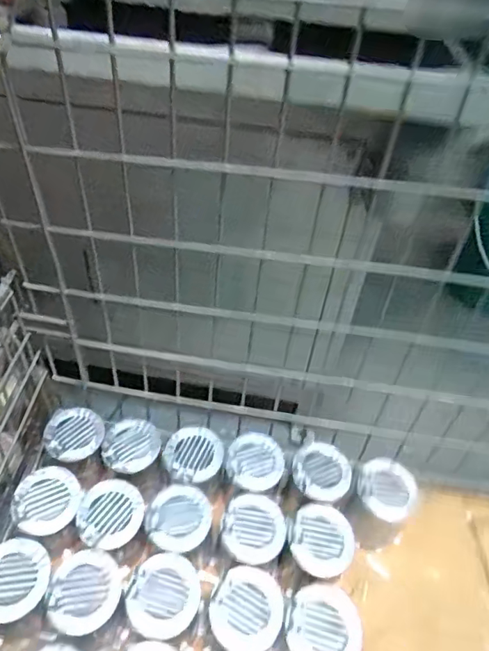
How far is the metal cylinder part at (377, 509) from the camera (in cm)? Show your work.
Edge pixels: (378, 457), (378, 549)
Real span ~ 13.9 cm
Span in the image = 549 - 457 = 92 px
Focal length ~ 480 px
Depth = focal length * real span / span in the image = 480 * 13.9 / 92 = 72.5 cm
